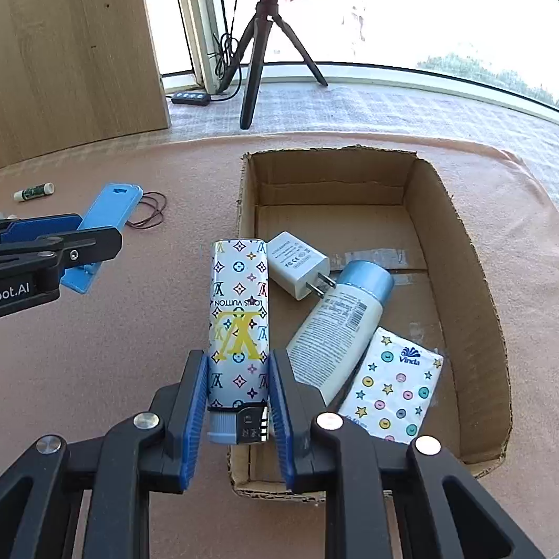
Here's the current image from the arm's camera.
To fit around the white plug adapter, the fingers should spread 5.1 centimetres.
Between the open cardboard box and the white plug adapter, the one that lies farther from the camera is the white plug adapter.
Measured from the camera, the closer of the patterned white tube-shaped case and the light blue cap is the patterned white tube-shaped case.
